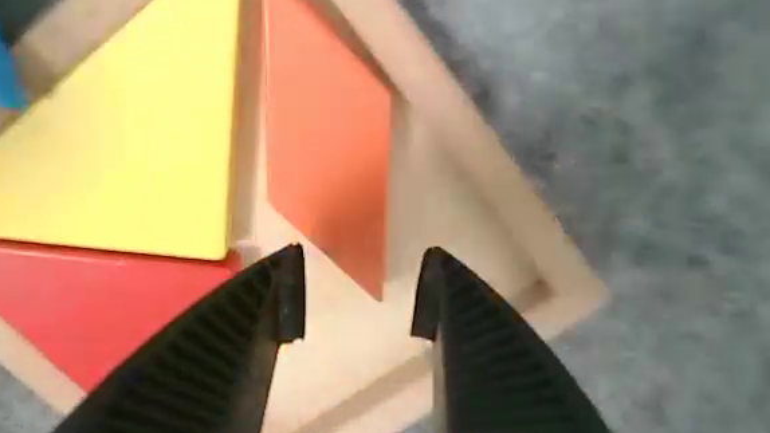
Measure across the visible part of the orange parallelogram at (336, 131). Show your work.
Real size ≈ 2.6 cm
Endpoints: (266, 132), (391, 131)
Size in pixels = √((391 - 266)² + (132 - 131)²) = 125 px
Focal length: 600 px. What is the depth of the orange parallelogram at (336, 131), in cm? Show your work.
Distance from the camera = focal length · real size / size in pixels = 600 · 2.6 / 125 = 12.5 cm
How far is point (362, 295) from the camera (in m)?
0.143
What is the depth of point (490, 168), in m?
0.131
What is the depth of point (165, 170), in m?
0.125
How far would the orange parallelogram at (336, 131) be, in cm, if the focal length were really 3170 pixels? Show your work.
Distance from the camera = focal length · real size / size in pixels = 3170 · 2.6 / 125 = 65.9 cm
